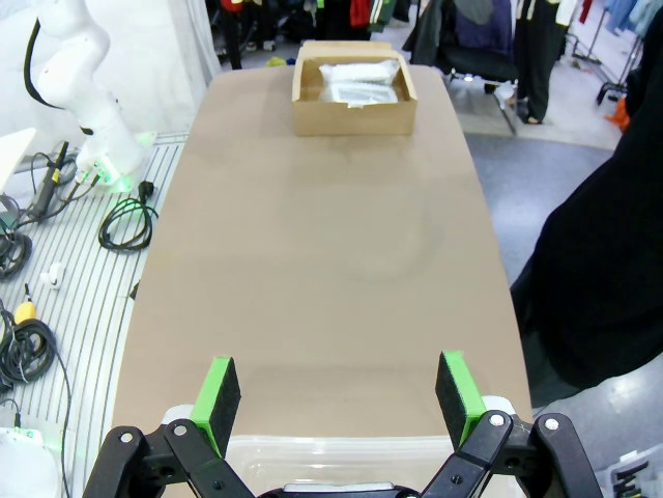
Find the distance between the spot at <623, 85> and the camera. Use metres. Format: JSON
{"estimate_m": 2.36}
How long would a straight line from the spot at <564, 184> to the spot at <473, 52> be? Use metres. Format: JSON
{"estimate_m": 0.98}
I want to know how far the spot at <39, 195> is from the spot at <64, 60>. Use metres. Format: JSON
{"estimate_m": 0.46}
